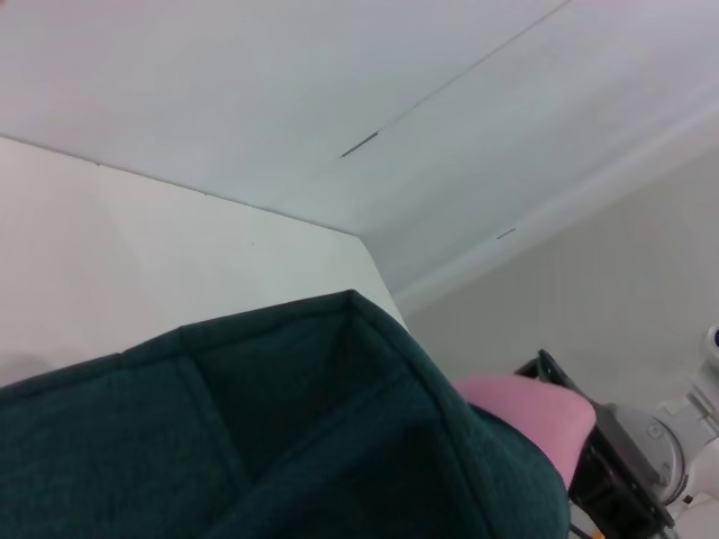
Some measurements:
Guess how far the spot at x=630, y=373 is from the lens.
154.0 cm.
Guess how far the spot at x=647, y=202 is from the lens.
150.8 cm.
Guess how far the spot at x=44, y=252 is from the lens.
40.1 cm.
